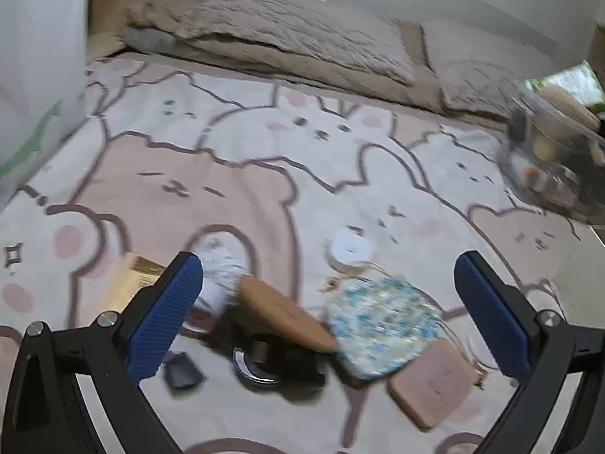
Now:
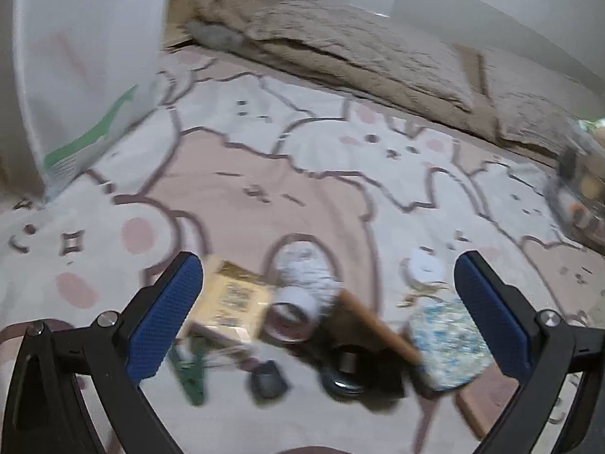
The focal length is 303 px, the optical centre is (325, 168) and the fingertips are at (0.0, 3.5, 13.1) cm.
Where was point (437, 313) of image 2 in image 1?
[360, 295]
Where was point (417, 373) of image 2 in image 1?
[337, 361]
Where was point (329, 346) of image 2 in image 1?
[241, 335]
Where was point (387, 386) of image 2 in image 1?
[303, 375]
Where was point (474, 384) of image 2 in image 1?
[407, 371]
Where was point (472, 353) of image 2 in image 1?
[403, 337]
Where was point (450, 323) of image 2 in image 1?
[375, 306]
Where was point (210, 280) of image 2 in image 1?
[124, 276]
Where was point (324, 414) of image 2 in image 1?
[240, 405]
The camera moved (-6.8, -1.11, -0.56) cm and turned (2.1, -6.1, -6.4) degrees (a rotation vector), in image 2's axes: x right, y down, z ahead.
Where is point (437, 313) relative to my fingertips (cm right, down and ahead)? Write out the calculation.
In image 1: (360, 295)
Lens distortion: too large to triangulate
Depth: about 27.2 cm
Right of the camera: about 11.5 cm
Down from the camera: about 15.0 cm
Offset = (right, down, depth) - fingertips = (11.5, 15.0, 27.2) - (0.0, 3.5, 13.1) = (11.5, 11.5, 14.1) cm
Is that point where the fingertips would close? no
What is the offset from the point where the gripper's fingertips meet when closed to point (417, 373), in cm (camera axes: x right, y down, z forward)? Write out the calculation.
In image 1: (337, 361)
Lens distortion: too large to triangulate
Depth: about 22.7 cm
Right of the camera: about 8.6 cm
Down from the camera: about 19.3 cm
Offset = (right, down, depth) - fingertips = (8.6, 19.3, 22.7) - (0.0, 3.5, 13.1) = (8.6, 15.8, 9.6) cm
Is that point where the fingertips would close? no
